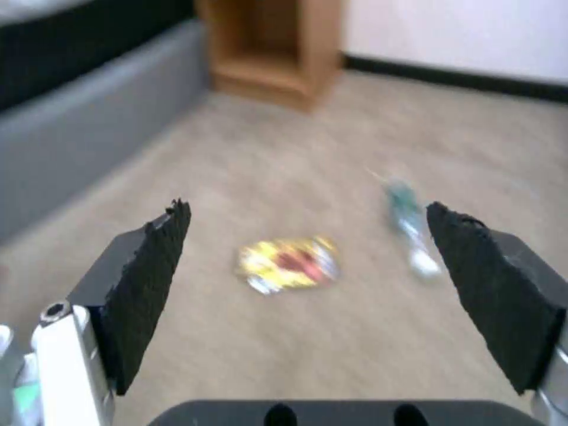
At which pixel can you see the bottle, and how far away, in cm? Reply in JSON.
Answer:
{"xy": [409, 222], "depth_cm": 55.0}

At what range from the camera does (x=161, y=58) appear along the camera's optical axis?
870 mm

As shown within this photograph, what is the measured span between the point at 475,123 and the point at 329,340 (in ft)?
2.312

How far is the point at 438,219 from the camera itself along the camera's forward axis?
11.7cm

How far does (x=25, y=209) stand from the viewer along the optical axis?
66.0cm

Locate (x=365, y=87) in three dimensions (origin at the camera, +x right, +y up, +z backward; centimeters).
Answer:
(29.3, 33.8, -103.0)

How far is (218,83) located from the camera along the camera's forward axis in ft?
3.493

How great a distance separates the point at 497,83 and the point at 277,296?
2.985ft

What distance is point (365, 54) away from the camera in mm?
1080

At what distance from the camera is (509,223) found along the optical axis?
590 millimetres

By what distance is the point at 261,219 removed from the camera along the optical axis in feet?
2.134

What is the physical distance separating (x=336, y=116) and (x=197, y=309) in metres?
0.622

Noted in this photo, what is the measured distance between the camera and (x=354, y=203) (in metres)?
0.659

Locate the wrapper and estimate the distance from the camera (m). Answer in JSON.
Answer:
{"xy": [289, 265], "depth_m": 0.544}

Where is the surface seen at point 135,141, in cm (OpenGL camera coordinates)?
(-43.4, 16.0, -84.3)

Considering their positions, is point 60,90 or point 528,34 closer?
point 60,90

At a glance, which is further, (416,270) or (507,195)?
(507,195)

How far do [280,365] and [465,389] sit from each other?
26.5 cm

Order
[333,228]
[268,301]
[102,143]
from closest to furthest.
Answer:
[268,301] → [333,228] → [102,143]
